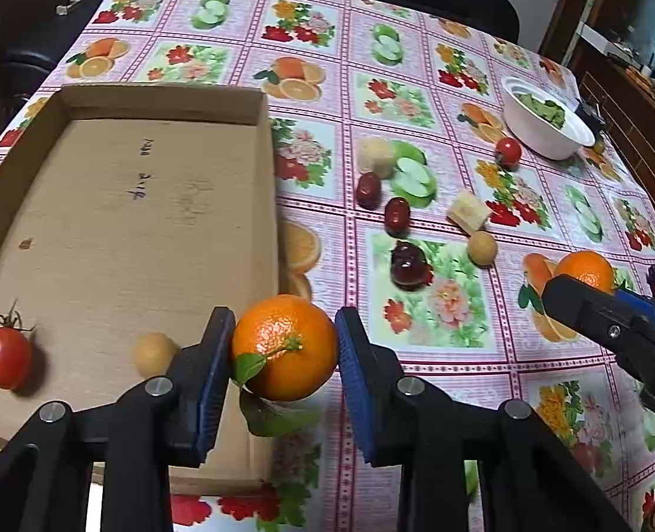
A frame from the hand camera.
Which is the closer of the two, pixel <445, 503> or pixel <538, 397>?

Pixel <445, 503>

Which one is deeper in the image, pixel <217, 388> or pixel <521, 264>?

Pixel <521, 264>

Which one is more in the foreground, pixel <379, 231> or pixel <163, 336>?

Pixel <163, 336>

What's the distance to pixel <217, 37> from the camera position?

About 37.1 centimeters

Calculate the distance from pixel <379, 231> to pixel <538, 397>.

About 18.0 centimeters

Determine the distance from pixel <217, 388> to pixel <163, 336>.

About 10.0 centimeters

